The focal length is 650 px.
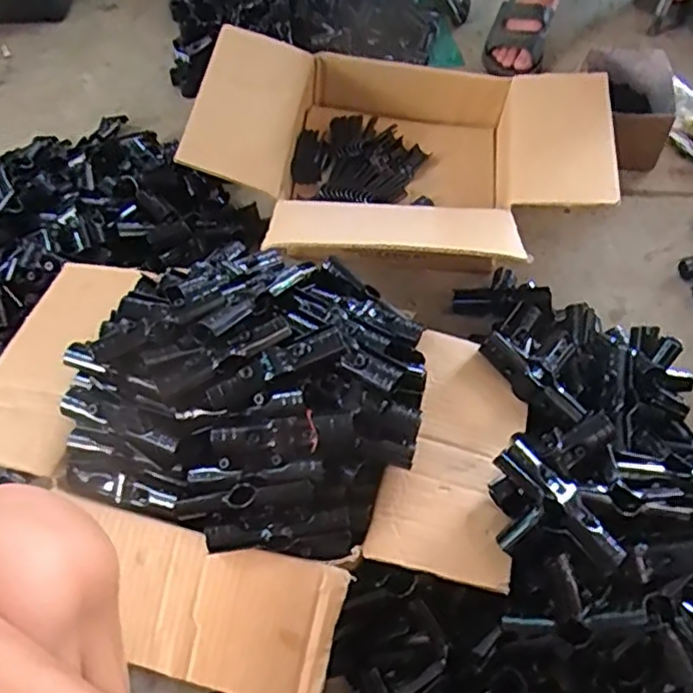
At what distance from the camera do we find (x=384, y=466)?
638mm

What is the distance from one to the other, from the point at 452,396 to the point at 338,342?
16.2 centimetres

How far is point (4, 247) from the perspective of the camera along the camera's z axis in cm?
85.6

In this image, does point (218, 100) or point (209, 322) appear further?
point (218, 100)

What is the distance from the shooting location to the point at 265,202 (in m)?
0.96

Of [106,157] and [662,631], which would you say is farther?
[106,157]

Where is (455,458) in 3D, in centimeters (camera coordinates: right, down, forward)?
(10.9, 11.3, 65.2)

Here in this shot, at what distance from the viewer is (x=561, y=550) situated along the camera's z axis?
567mm

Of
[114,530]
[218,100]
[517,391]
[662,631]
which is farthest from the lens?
[218,100]

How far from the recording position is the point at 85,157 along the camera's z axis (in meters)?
1.01

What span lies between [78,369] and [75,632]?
380 millimetres

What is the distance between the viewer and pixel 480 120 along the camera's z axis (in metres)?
1.03

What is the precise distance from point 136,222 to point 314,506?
20.54 inches

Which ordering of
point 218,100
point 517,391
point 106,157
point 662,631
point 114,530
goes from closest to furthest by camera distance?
1. point 662,631
2. point 114,530
3. point 517,391
4. point 218,100
5. point 106,157

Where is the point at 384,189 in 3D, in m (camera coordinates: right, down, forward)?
(0.059, -0.246, 1.017)

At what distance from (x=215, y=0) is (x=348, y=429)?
3.283ft

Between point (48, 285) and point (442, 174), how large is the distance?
60.2 cm

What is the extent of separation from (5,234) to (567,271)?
79.2 centimetres

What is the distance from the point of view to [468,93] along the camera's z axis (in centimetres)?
101.5

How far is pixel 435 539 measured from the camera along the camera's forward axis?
60.5cm

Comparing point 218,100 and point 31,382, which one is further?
point 218,100

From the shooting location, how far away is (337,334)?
60.0 centimetres

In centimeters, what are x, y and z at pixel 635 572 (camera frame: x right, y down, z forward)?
(26.1, 20.4, 58.5)
